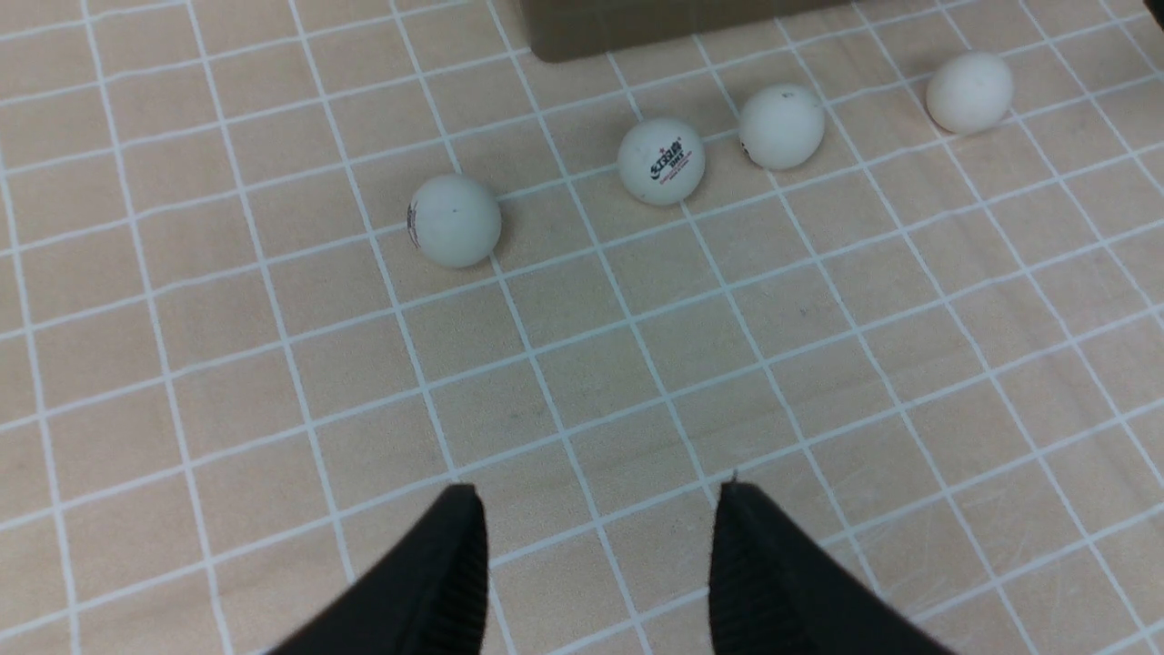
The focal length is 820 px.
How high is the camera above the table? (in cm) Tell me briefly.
It's 33.2 centimetres up.
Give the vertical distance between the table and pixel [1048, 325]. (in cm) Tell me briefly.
It's 0.0 centimetres up.
